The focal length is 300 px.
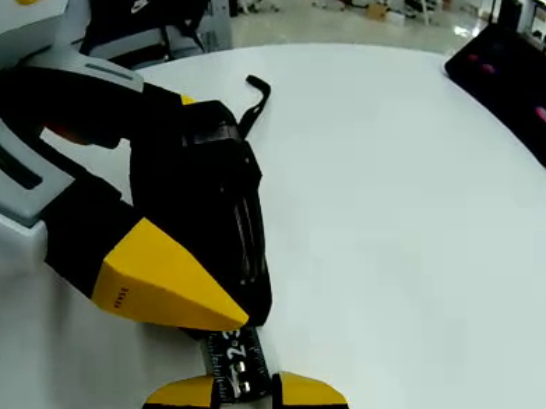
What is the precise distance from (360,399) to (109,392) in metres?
0.125

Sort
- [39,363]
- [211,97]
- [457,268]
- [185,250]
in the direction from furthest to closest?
[211,97] > [457,268] > [39,363] > [185,250]

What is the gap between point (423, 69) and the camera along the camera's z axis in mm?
377

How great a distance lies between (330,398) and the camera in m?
0.078

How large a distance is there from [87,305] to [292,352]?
0.394 ft

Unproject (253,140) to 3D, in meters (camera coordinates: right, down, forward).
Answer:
(-0.015, -0.052, 0.233)

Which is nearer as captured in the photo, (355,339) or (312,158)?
(355,339)

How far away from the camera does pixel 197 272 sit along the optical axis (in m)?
0.086

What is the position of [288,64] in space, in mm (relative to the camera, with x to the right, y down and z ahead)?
(22, -175, 341)

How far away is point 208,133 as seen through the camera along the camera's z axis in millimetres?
94

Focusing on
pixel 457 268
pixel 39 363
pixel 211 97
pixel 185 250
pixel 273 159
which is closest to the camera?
pixel 185 250

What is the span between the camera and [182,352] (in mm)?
128

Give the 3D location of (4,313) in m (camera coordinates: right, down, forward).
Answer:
(-0.181, 0.070, 0.129)

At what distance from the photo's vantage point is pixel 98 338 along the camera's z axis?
129mm

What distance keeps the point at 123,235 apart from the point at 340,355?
0.113m

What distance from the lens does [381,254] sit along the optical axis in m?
0.166

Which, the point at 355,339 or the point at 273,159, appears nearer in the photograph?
the point at 355,339

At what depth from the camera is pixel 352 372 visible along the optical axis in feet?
0.401

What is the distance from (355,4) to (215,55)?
158.36 inches

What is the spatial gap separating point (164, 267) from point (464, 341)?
0.526 feet

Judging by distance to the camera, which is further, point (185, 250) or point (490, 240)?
point (490, 240)

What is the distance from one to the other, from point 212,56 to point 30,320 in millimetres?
373

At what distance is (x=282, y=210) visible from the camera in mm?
187
